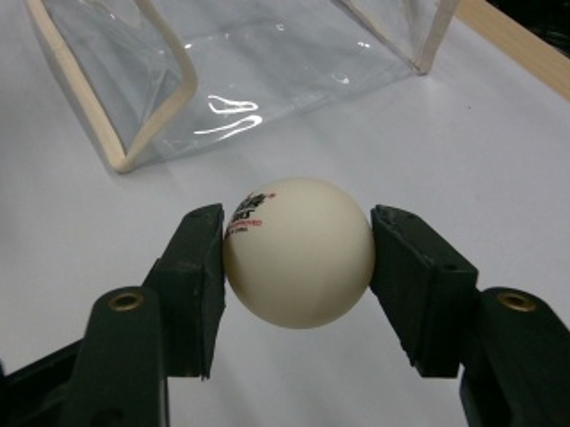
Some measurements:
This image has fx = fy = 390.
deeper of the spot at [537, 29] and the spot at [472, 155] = The spot at [537, 29].
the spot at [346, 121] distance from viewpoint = 26.7 centimeters.
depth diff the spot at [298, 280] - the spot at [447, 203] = -16.7 centimeters.
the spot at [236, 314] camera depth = 18.5 centimeters.
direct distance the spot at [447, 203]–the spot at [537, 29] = 178.2 centimeters.
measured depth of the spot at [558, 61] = 38.1 centimeters.
